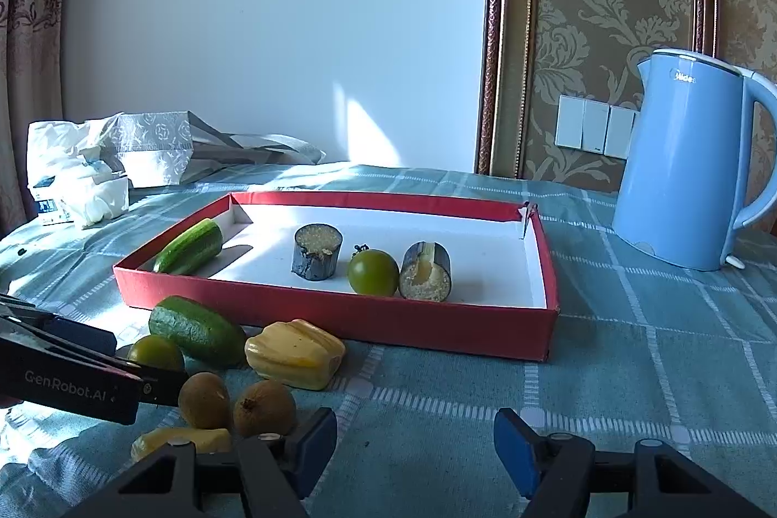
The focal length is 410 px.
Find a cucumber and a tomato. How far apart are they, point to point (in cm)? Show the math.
Cucumber: pixel (200, 332), depth ~ 20.8 cm
Tomato: pixel (372, 273), depth ~ 26.4 cm
Gap in the image plane ~ 9.9 cm
Depth gap = 26.4 - 20.8 = 5.6 cm
Distance = sqrt(gap in the image plane**2 + depth gap**2) = sqrt(9.9**2 + 5.6**2) = 11.4 cm
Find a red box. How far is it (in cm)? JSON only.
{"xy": [512, 332], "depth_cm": 22.2}
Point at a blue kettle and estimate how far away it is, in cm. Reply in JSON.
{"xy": [681, 210], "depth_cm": 35.5}
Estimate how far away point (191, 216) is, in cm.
34.1
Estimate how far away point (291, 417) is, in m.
0.179
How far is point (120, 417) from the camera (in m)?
0.133
